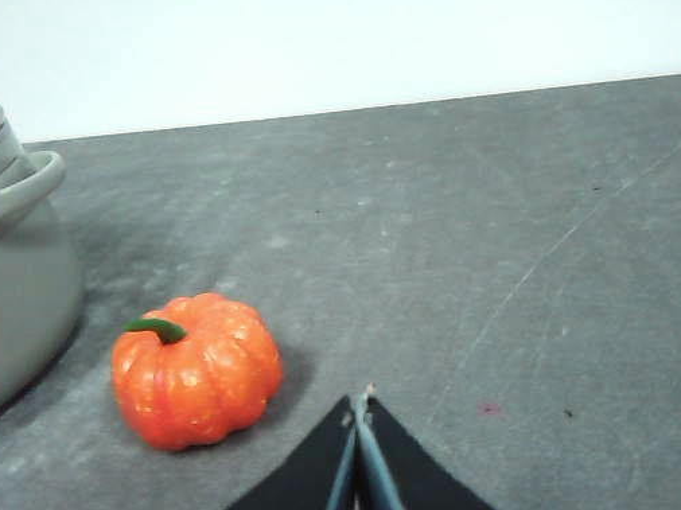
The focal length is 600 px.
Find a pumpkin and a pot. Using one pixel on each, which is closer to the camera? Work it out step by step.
Pumpkin: at (195, 366), depth: about 27.6 cm
Pot: at (2, 289), depth: about 31.4 cm
Depths: 27.6 < 31.4
Closer to the camera: pumpkin
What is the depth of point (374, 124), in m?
0.692
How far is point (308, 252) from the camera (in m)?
0.455
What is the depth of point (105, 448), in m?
0.310
